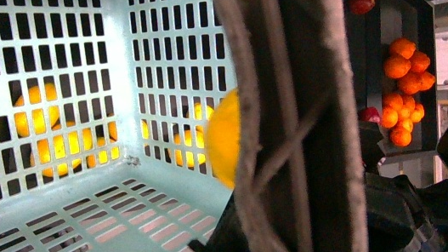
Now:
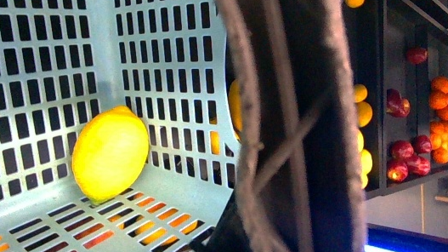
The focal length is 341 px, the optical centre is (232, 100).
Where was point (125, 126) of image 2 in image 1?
moved
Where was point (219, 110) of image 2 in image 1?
moved
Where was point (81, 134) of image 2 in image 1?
moved
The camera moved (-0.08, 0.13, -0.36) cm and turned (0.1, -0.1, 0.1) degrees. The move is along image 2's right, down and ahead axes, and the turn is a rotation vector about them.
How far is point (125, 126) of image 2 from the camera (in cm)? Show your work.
In image 1: it moved, so can't triangulate
Depth ≈ 30.2 cm
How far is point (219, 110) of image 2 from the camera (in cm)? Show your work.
In image 1: it moved, so can't triangulate
Depth ≈ 27.6 cm
